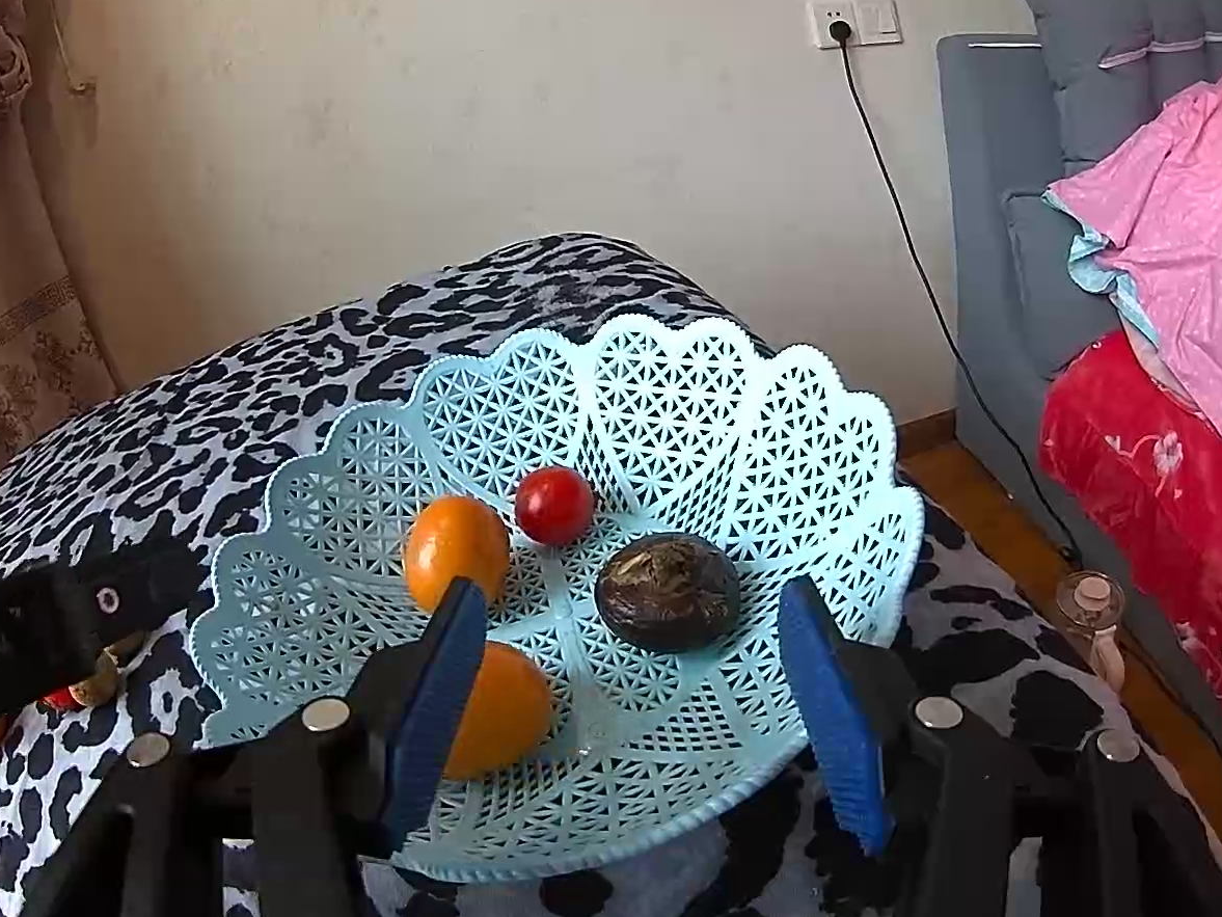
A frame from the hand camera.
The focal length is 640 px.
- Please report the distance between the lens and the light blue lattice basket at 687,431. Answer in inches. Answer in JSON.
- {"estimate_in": 9.6}
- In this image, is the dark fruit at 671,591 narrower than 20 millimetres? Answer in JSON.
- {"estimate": false}
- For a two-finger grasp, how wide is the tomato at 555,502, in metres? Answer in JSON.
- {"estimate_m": 0.029}
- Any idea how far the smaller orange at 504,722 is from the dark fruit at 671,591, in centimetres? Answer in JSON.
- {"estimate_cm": 5.9}
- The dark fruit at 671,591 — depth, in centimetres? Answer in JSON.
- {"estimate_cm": 17.7}
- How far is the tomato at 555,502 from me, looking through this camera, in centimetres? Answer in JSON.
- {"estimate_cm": 22.6}
